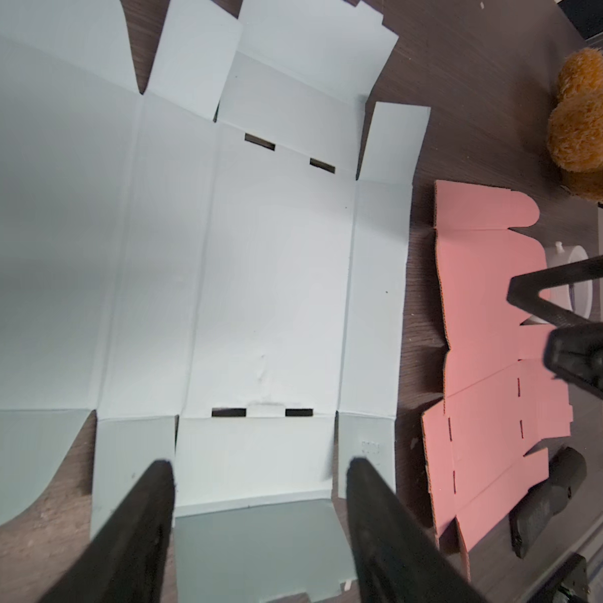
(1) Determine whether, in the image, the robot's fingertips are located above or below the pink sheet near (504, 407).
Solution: below
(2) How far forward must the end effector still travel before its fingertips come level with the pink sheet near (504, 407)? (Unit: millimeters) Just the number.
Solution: 201
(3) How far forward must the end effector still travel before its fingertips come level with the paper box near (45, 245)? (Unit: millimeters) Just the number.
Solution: 75
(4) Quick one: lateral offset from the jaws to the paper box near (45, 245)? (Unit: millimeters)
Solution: left 88
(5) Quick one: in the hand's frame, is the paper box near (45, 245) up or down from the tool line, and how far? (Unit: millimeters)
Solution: up 38
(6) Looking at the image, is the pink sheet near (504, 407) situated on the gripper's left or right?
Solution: right
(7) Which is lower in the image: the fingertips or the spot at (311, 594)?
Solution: the spot at (311, 594)
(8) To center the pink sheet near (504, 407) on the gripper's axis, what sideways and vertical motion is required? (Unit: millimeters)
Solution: right 265 and down 179
